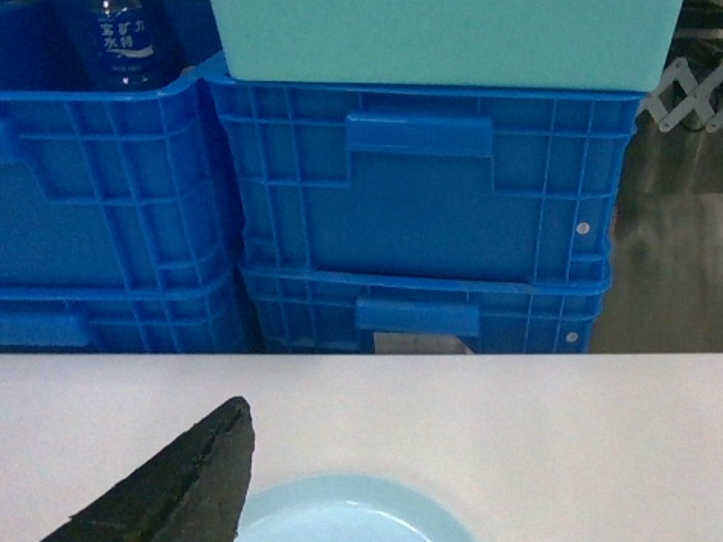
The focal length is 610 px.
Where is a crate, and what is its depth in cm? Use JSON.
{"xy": [310, 312], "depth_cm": 52.6}
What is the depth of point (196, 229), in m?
0.463
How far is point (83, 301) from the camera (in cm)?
48.1
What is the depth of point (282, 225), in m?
0.487
